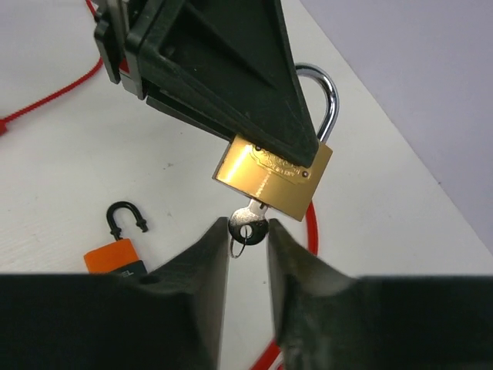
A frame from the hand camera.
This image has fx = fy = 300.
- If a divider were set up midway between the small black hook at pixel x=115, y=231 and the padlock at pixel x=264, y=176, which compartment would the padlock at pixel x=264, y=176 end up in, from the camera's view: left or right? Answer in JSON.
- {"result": "right"}
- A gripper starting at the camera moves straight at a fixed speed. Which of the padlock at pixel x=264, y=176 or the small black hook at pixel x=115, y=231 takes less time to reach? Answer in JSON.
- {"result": "the padlock"}
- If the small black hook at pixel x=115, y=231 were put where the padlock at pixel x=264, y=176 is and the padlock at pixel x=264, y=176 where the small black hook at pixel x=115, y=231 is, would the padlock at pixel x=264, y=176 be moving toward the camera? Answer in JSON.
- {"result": "no"}
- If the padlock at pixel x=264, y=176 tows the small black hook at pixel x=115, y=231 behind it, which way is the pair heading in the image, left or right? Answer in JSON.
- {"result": "right"}
